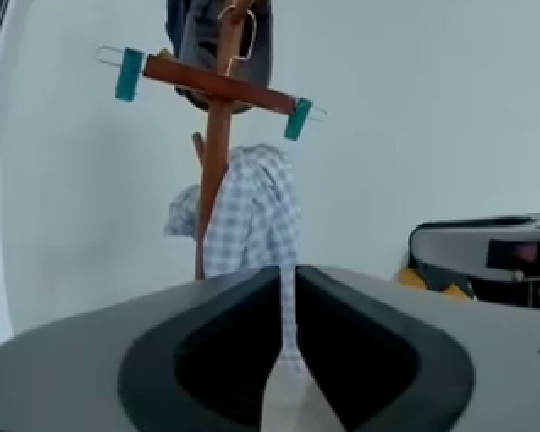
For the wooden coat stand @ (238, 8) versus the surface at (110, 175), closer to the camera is the wooden coat stand @ (238, 8).
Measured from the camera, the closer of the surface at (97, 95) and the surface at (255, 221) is the surface at (255, 221).
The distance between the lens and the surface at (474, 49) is 85.3 cm.
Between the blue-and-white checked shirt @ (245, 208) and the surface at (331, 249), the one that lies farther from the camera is the surface at (331, 249).
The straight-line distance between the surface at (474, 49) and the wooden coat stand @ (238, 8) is 114.2 cm.
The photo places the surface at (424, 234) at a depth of 19.2 cm.
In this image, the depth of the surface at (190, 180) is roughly 102.7 cm.
